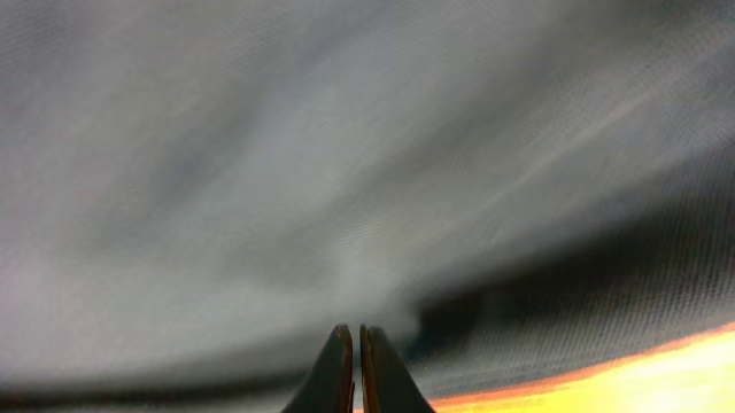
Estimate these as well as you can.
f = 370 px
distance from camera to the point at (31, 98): 10 cm
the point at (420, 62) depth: 9 cm
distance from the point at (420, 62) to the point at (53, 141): 11 cm
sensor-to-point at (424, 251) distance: 12 cm
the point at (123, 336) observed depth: 14 cm
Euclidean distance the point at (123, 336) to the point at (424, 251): 12 cm
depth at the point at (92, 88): 10 cm
